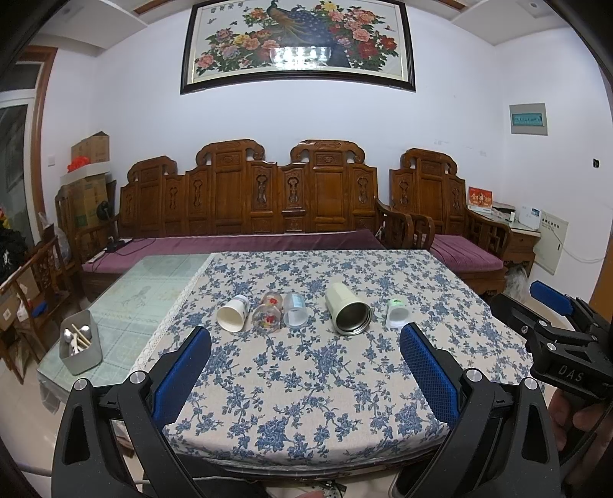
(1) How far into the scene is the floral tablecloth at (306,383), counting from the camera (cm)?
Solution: 40.3 centimeters.
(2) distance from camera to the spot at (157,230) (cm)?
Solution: 160.1 centimeters.
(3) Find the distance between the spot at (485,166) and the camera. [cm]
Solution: 151.1 centimeters.
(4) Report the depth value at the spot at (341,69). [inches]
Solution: 51.0 inches.
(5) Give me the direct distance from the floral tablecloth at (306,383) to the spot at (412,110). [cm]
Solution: 189.7 centimeters.
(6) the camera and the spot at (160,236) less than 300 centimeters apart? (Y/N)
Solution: Y.
